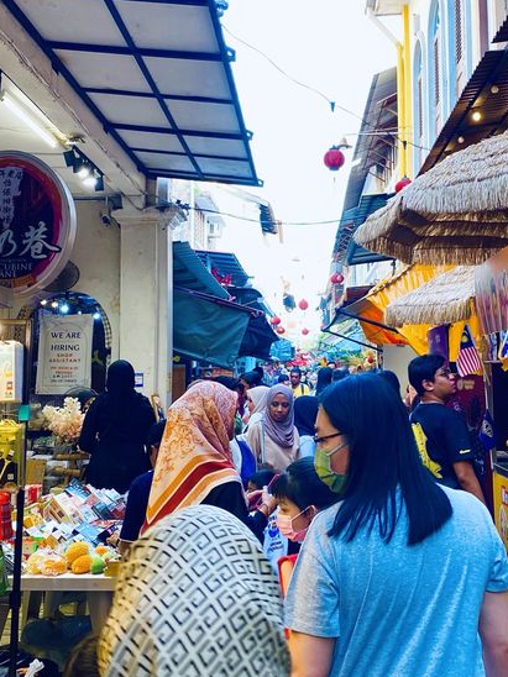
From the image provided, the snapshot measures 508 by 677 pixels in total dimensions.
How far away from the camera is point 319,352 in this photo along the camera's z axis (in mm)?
43851

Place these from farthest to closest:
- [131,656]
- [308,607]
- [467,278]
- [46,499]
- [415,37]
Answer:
[415,37], [467,278], [46,499], [308,607], [131,656]

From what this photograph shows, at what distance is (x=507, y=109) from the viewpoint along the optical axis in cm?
725

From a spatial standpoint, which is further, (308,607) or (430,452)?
(430,452)

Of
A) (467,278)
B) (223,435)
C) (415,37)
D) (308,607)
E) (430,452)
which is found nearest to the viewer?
(308,607)

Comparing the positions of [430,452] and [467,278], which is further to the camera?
[467,278]

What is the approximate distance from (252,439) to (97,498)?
1.76 meters

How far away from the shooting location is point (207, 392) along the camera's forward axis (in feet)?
14.4

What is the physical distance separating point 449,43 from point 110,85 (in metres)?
6.57

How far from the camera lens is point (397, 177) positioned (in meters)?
20.2

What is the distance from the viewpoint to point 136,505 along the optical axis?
4.59m

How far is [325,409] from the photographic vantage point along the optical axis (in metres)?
2.24

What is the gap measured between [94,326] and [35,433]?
2.80 meters

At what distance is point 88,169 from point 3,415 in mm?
6222

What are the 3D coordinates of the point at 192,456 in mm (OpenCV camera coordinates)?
(-314, 602, 4141)

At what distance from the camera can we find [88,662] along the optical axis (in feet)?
6.42

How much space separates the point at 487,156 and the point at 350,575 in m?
4.12

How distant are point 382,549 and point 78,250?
38.9ft

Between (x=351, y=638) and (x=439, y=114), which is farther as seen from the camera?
(x=439, y=114)

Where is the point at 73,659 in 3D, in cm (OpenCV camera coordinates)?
(-44, 78, 201)

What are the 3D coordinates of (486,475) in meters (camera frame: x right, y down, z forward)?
(2.38, 1.39, 8.09)

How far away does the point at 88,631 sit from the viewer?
19.6ft

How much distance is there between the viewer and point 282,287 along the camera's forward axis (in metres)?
69.1
